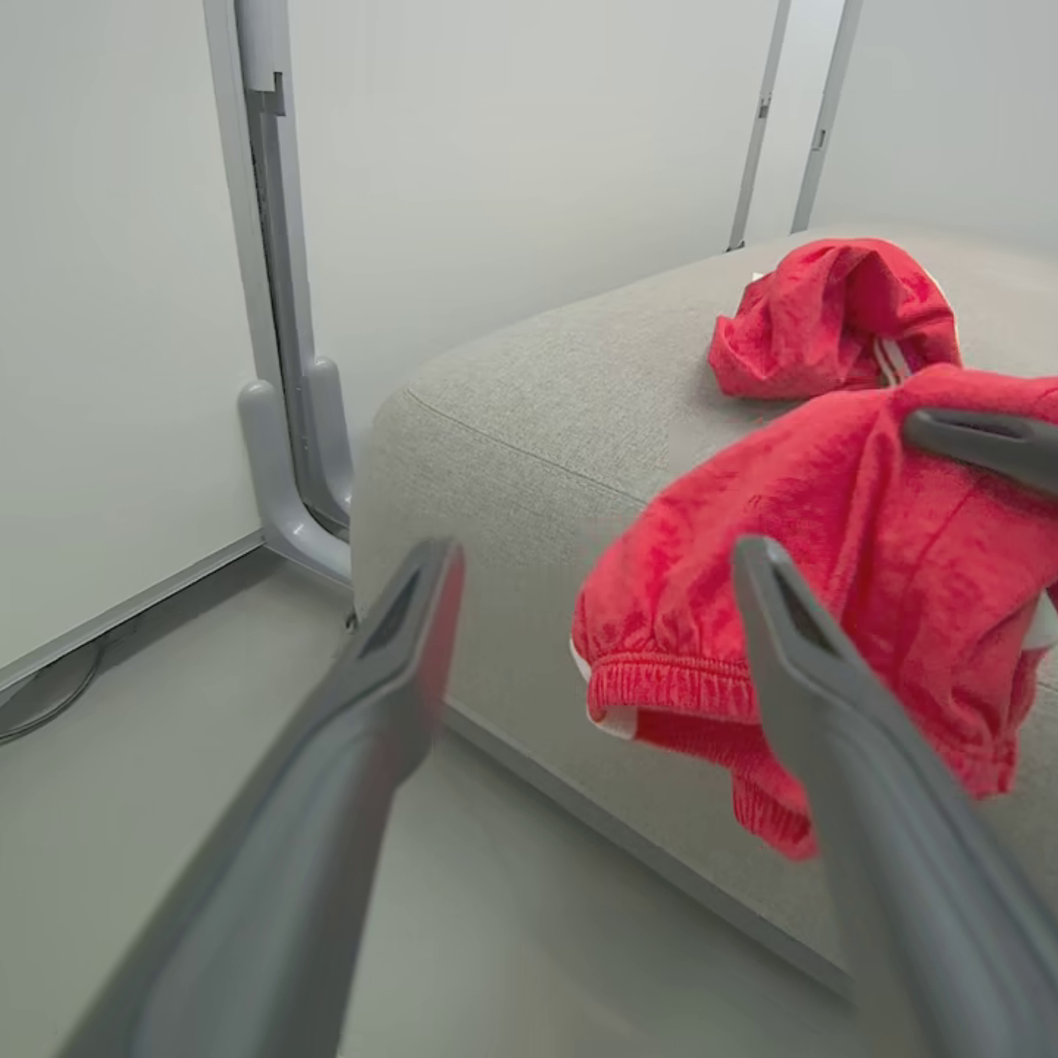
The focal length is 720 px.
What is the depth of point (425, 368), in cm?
52.8
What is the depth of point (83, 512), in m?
0.578
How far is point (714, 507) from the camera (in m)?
0.209
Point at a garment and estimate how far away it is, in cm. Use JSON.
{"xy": [932, 548], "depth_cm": 17.7}
